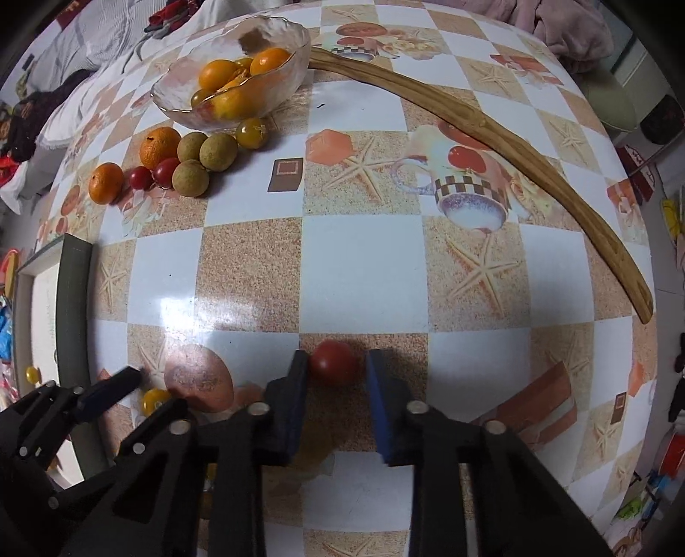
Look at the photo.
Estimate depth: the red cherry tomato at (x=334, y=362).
Approx. 11.1 centimeters.
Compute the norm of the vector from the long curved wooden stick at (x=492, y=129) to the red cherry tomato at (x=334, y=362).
Approx. 17.9 centimeters.
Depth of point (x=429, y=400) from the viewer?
Approx. 12.1 centimeters.
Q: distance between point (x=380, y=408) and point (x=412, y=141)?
Approx. 15.2 centimeters.
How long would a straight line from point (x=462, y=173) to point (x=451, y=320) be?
Approx. 9.0 centimeters.
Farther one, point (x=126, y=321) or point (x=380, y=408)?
Point (x=126, y=321).
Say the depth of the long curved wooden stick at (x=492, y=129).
Approx. 13.1 centimeters.
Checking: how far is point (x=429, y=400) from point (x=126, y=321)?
Approx. 20.4 centimeters.
